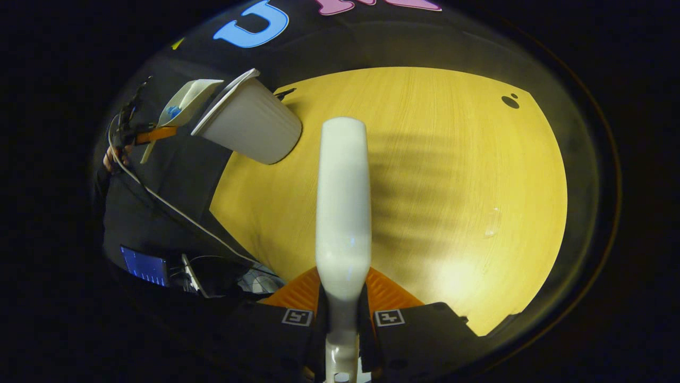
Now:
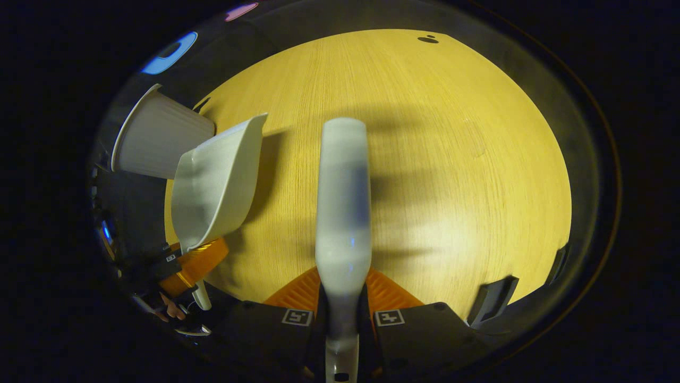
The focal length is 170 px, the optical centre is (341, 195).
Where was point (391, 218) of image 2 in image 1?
[415, 256]
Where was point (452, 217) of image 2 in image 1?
[450, 267]
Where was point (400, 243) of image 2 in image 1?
[413, 271]
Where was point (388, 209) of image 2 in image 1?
[416, 250]
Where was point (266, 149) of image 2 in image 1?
hidden
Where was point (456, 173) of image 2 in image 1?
[467, 242]
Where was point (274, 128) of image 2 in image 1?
hidden
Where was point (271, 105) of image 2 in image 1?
hidden
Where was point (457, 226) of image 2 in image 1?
[450, 274]
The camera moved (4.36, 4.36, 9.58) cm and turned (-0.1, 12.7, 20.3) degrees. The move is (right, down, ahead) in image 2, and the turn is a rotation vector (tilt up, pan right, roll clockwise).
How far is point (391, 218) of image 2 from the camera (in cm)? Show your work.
Match in image 1: (415, 256)
Lens distortion: too large to triangulate
Estimated depth ≈ 16.3 cm
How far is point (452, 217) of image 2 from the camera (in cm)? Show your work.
Match in image 1: (450, 267)
Lens distortion: too large to triangulate
Estimated depth ≈ 14.4 cm
